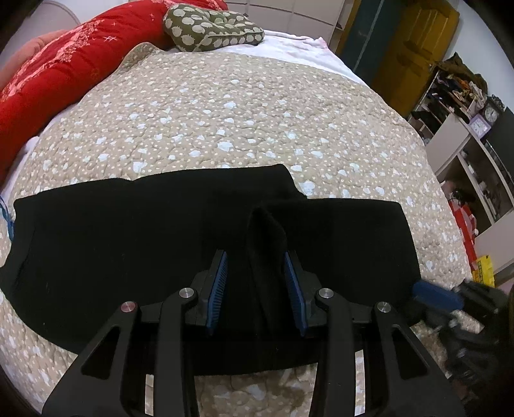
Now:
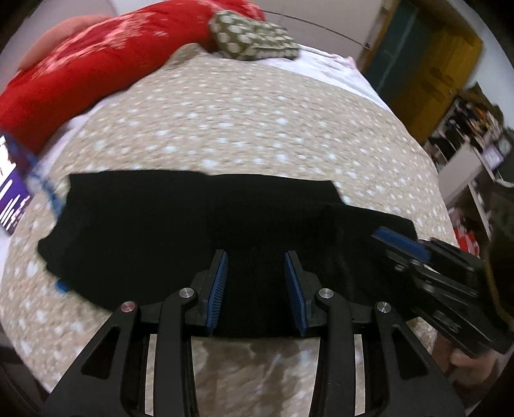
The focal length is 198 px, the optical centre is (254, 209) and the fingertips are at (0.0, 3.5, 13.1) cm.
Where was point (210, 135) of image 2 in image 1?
[147, 133]
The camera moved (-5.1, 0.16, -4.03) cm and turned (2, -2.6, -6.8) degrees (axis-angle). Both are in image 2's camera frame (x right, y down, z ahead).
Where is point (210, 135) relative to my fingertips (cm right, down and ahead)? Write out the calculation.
In image 1: (147, 133)
Lens distortion: too large to triangulate
Estimated depth ≈ 25.7 cm
Right of the camera ≈ -6.1 cm
Down from the camera ≈ -10.3 cm
From the fingertips = (right, down, depth) - fingertips = (-6.1, -10.3, 25.7) - (0.0, 3.5, 13.1) = (-6.1, -13.8, 12.6) cm
Would the fingertips close on that exact spot? no
